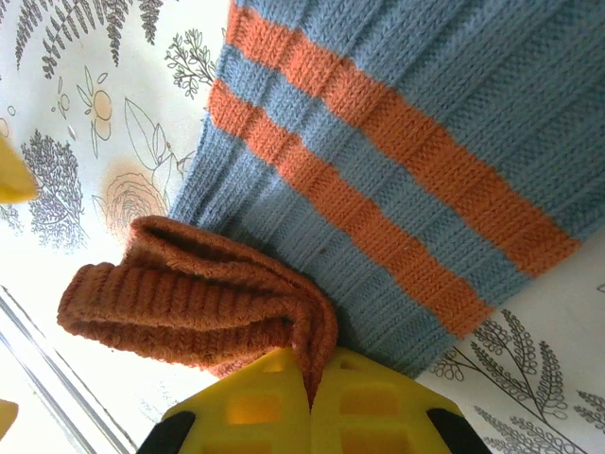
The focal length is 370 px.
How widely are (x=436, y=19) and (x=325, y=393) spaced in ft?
0.225

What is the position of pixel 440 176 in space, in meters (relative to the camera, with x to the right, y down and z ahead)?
(0.025, -0.009, 0.068)

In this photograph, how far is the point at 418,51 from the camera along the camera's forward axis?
64mm

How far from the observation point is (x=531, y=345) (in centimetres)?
7.8

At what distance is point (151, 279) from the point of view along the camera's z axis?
8.4 centimetres

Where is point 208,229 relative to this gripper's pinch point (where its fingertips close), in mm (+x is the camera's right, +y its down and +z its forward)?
(-28, -35, 9)

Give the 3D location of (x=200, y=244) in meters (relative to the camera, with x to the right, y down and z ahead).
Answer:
(-0.025, 0.004, 0.087)

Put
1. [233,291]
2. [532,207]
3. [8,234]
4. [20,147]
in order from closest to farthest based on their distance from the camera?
[532,207]
[233,291]
[20,147]
[8,234]

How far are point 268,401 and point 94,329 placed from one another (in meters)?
0.042

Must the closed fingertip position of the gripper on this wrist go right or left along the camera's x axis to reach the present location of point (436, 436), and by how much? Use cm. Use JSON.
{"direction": "right", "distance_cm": 1.9}

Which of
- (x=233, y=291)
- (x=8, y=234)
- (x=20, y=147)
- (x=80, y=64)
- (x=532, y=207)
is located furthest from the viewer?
(x=8, y=234)

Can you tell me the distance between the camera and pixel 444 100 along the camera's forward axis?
64mm

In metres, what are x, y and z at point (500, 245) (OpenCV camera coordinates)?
(0.036, 0.003, 0.067)

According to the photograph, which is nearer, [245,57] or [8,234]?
[245,57]

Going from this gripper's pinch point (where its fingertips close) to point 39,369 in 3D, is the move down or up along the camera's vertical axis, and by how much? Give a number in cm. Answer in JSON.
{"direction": "down", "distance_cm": 5.0}

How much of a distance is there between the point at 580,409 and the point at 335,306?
0.055 meters

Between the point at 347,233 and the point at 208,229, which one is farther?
the point at 208,229

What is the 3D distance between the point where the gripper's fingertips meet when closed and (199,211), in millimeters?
51

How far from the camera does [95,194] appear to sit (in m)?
0.148

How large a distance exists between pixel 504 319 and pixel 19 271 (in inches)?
9.28

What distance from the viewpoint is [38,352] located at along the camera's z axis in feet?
0.704

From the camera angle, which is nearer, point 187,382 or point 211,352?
point 211,352

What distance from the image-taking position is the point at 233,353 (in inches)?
3.21

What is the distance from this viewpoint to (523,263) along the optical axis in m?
0.067

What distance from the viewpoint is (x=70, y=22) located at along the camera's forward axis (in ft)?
0.432

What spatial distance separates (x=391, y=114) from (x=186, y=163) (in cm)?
7.3

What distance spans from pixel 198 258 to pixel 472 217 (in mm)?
59
